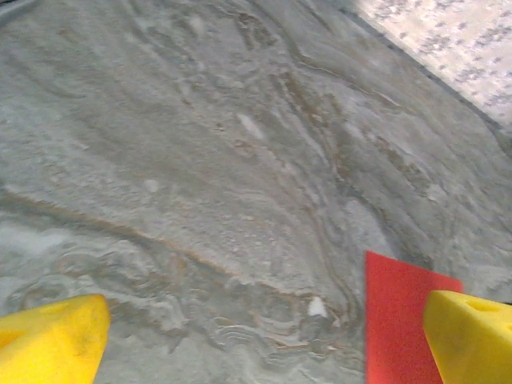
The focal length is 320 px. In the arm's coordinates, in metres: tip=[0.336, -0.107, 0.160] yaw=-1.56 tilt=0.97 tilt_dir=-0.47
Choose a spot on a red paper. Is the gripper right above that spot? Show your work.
Red paper: at (398, 355)
Where the gripper would land: (142, 313)
Gap right in the image ≈ 0.265 m
Gap up in the image ≈ -0.041 m
Image right, in the arm's axes = (cos(yaw), sin(yaw)) = (cos(-1.56), sin(-1.56)) = (0.011, -1.000)
Image up, in the arm's axes = (-sin(yaw), cos(yaw)) = (1.000, 0.011)
Move = gap right × image right + gap up × image up = 0.265 × (0.011, -1.000) + (-0.041) × (1.000, 0.011) = (-0.038, -0.265) m
New position = tip + move = (0.336, -0.107) + (-0.038, -0.265) = (0.298, -0.372) m
Distance to move = √((-0.038)² + (-0.265)²) = 0.268 m
Lined up (within 0.02 m)? 0.268 ≥ 0.02, so no
